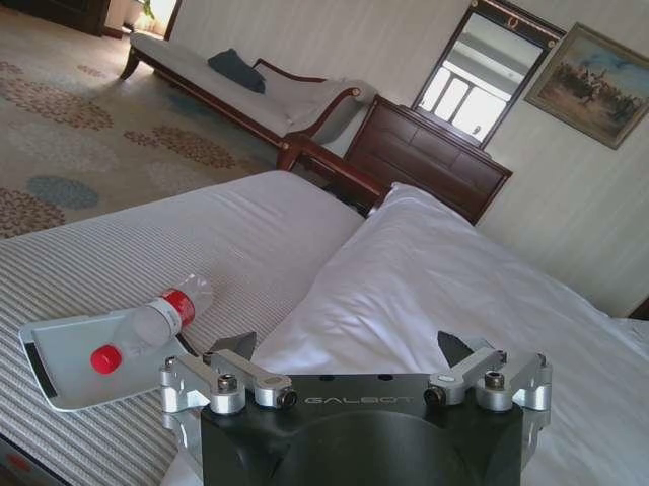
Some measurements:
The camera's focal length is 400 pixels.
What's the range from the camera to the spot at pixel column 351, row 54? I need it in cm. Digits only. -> 338.6
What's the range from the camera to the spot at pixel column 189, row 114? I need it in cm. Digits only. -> 324.7
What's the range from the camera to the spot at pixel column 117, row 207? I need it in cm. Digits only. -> 165.3
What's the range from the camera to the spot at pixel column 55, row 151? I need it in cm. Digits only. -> 176.8
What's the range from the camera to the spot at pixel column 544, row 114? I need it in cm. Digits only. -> 313.5
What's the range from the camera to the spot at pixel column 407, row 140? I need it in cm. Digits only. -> 302.0
